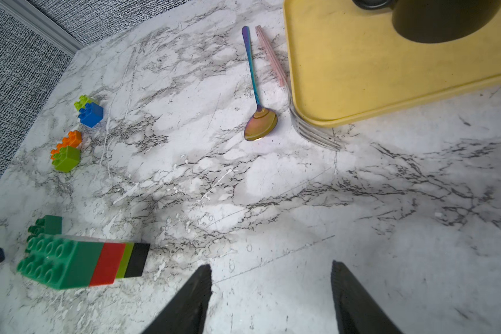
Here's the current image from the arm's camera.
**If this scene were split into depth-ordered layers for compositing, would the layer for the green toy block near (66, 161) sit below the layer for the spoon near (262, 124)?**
yes

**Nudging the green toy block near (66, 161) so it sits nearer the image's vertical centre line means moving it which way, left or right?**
right

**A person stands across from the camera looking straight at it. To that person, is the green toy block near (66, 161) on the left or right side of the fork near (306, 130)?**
right

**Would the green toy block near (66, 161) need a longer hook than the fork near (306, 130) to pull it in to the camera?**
yes

